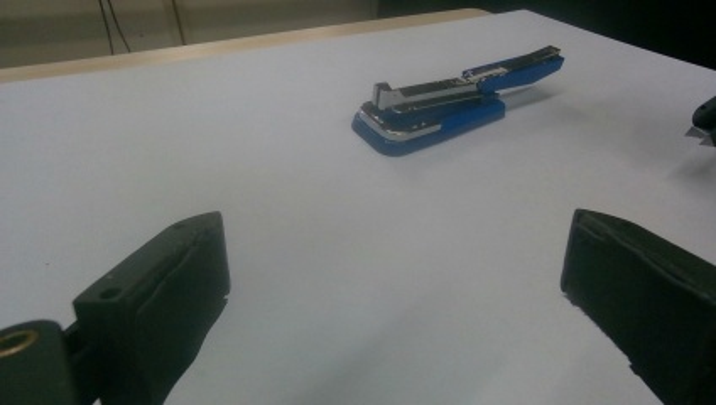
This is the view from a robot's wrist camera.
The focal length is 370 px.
Query: What's the z-distance of point <269, 154> from the camera in centimetres? Leave out the unit.
Result: 25.8
Query: What's the z-distance of point <385, 358> from the camera in centimetres? Leave out the unit.
Result: 15.6
Query: What's the z-distance of point <650, 260> from the camera in centimetres? Leave out the unit.
Result: 6.8
